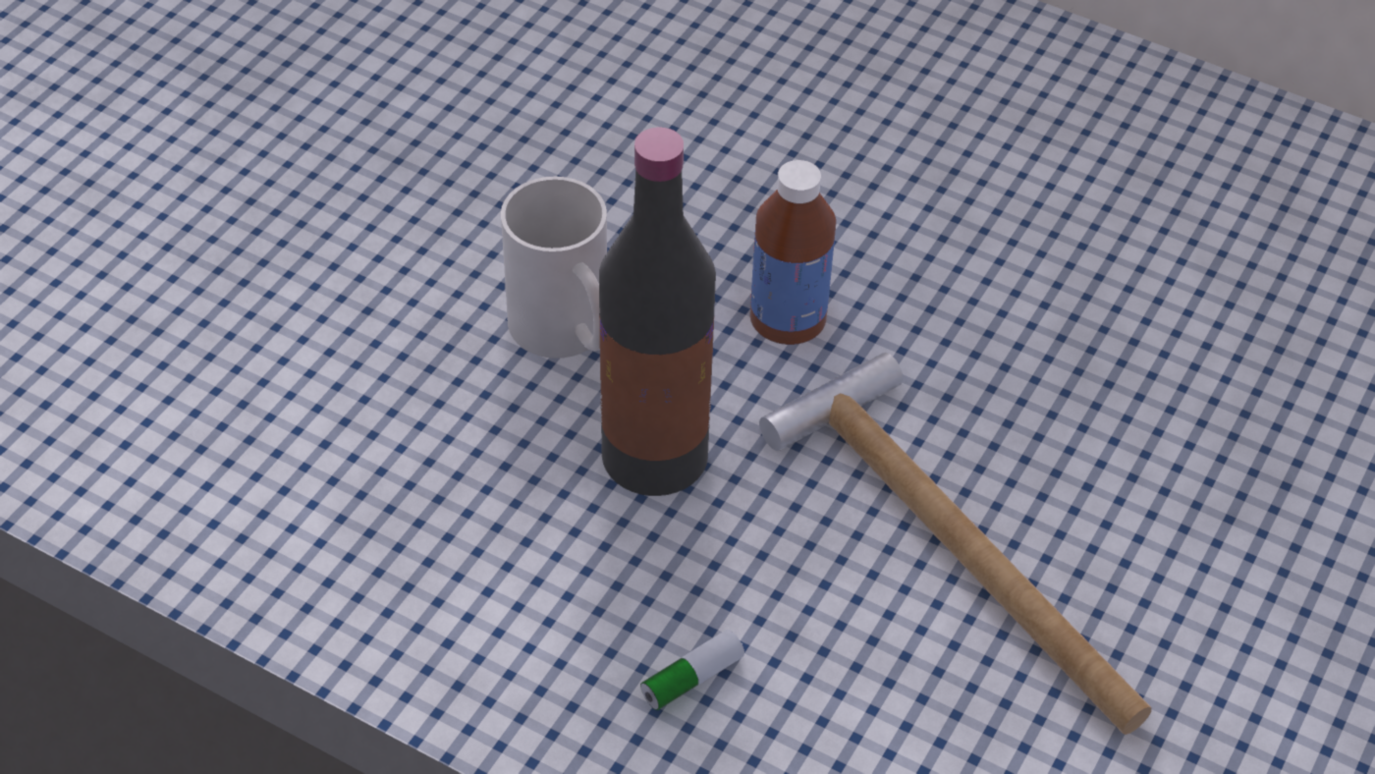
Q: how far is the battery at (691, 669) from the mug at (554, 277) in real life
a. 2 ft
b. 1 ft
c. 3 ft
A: b
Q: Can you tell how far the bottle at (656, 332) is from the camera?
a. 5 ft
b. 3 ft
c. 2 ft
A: a
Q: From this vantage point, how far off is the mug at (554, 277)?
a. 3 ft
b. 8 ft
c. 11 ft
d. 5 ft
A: d
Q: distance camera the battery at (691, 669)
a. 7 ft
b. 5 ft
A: b
